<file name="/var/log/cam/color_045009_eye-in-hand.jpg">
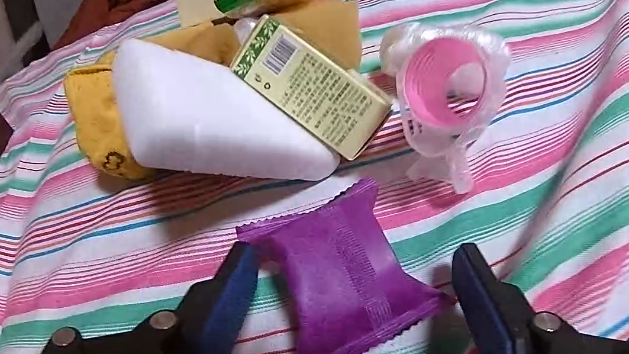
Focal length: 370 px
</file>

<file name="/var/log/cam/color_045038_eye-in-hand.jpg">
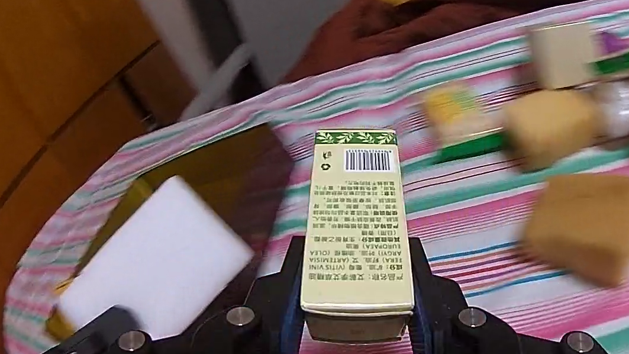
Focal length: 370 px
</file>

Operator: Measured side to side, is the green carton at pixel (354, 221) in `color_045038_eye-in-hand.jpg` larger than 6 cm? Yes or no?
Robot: no
